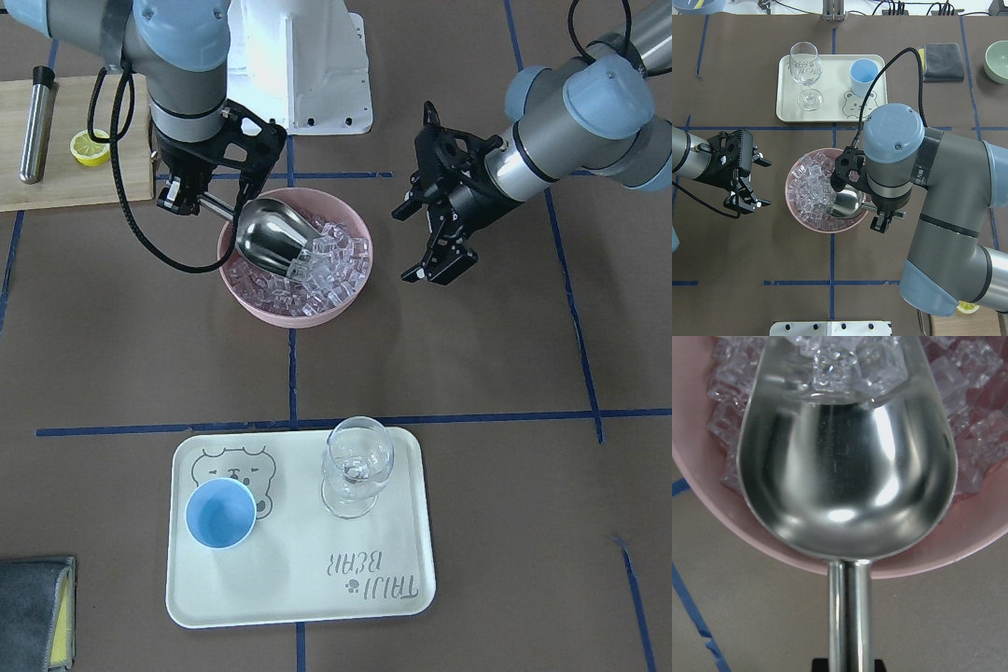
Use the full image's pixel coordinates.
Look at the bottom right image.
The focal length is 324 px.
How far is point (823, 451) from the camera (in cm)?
15.4
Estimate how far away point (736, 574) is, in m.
0.269
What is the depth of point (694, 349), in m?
0.176
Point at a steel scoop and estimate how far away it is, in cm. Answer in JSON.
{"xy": [847, 469], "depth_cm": 15.3}
